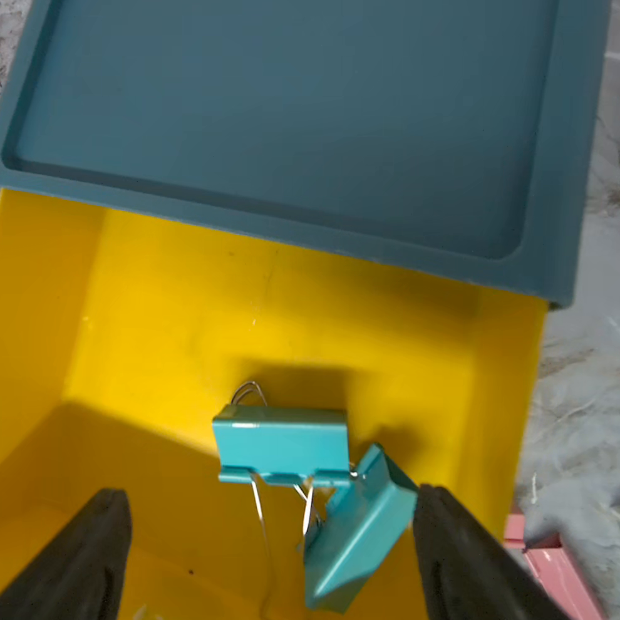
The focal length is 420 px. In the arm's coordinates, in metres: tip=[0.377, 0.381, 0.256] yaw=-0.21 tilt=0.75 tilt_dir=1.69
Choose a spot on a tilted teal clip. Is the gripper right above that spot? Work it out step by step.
Tilted teal clip: pixel (358, 534)
Going straight down, the gripper lands at: (324, 460)
Gap right in the picture: about 0.013 m
Gap up in the picture: about -0.021 m
Picture right, in the arm's axes = (cos(yaw), sin(yaw)) = (cos(-0.21), sin(-0.21)) = (0.978, -0.208)
Picture up, in the arm's axes = (-sin(yaw), cos(yaw)) = (0.208, 0.978)
Move = gap right * picture right + gap up * picture up = 0.013 * (0.978, -0.208) + (-0.021) * (0.208, 0.978) = (0.008, -0.023) m
Goal = tip + move = (0.377, 0.381) + (0.008, -0.023) = (0.385, 0.358) m
Distance to move = sqrt(0.008^2 + (-0.023)^2) = 0.024 m
Lined up (within 0.02 m)? 0.024 >= 0.02, so no
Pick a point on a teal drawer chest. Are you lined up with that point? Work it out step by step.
Teal drawer chest: pixel (286, 57)
Going straight down, the gripper lands at: (324, 460)
Gap right in the picture: about 0.001 m
Gap up in the picture: about 0.114 m
Picture right, in the arm's axes = (cos(yaw), sin(yaw)) = (cos(-0.21), sin(-0.21)) = (0.978, -0.208)
Picture up, in the arm's axes = (-sin(yaw), cos(yaw)) = (0.208, 0.978)
Move = gap right * picture right + gap up * picture up = 0.001 * (0.978, -0.208) + 0.114 * (0.208, 0.978) = (0.025, 0.111) m
Goal = tip + move = (0.377, 0.381) + (0.025, 0.111) = (0.402, 0.492) m
Distance to move = sqrt(0.025^2 + 0.111^2) = 0.114 m
Lined up (within 0.02 m)? 0.114 >= 0.02, so no
